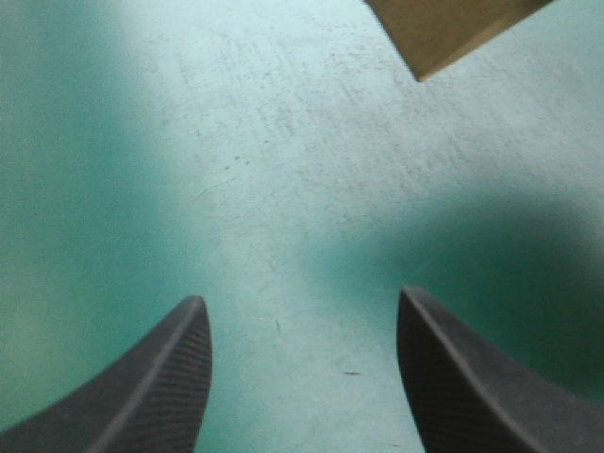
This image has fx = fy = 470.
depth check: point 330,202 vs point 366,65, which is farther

point 366,65

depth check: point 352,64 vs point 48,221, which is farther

point 352,64

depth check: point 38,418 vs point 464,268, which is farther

point 464,268

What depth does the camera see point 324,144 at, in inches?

15.4 inches

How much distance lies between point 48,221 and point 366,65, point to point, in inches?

12.4 inches

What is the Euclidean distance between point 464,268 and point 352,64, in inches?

9.5 inches

